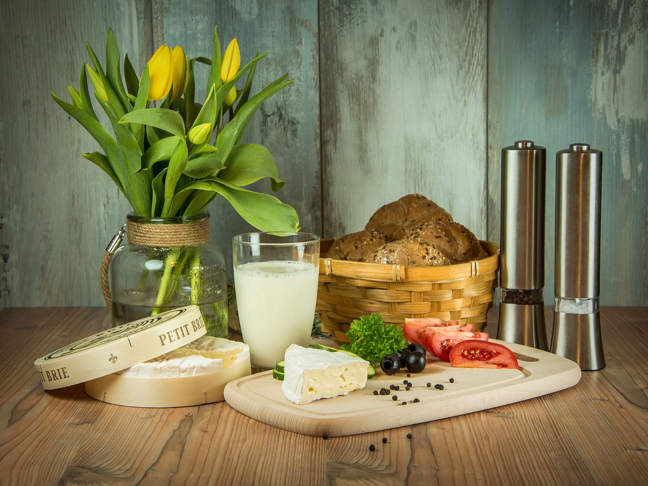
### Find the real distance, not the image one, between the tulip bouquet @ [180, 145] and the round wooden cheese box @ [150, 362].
About 20.9 centimetres, straight-line.

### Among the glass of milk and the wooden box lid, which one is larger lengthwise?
my pick is the wooden box lid

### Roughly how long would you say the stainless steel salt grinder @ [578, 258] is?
I make the stainless steel salt grinder @ [578, 258] about 21.6 centimetres.

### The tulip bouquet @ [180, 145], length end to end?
About 30.9 centimetres.

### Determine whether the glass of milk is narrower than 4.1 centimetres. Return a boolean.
false

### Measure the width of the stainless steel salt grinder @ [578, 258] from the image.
4.3 centimetres wide.

